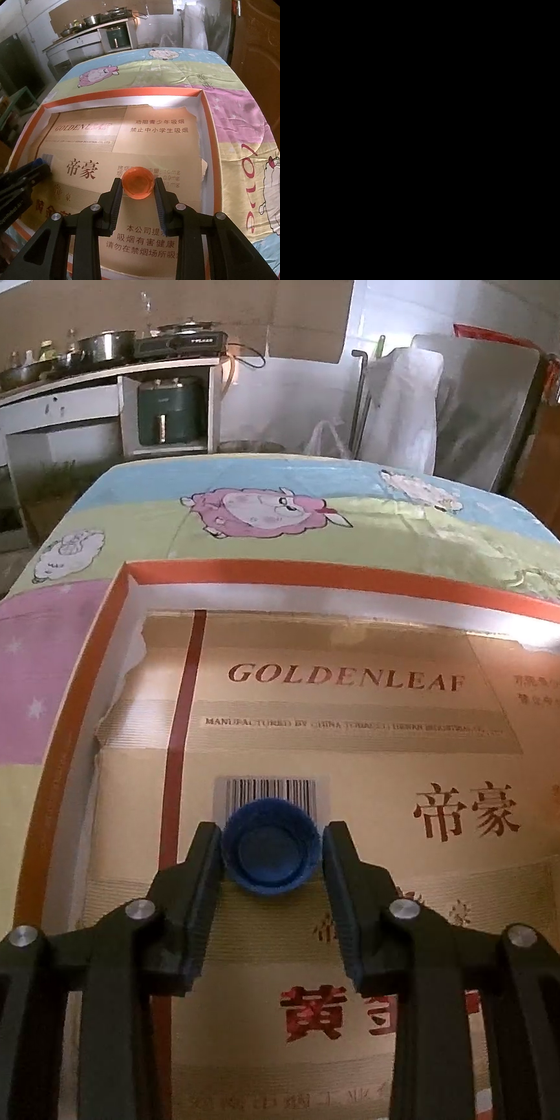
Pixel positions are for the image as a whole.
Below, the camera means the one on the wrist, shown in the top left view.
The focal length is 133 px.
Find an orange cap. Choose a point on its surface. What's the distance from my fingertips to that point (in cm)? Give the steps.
Where the fingertips would meet: at (140, 183), depth ≈ 12.9 cm
Orange cap: at (137, 182), depth ≈ 12.0 cm
Forward = object depth - fingertip depth = 12.0 - 12.9 = -0.9 cm
Right of the fingertips ≈ -0.2 cm
Down from the fingertips ≈ -0.4 cm
Distance = √(forward² + right² + down²) = √((-0.9)² + (-0.2)² + (-0.4)²) = 1.0 cm
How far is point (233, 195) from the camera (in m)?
0.110
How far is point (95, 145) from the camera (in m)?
0.166
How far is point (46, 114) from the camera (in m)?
0.226
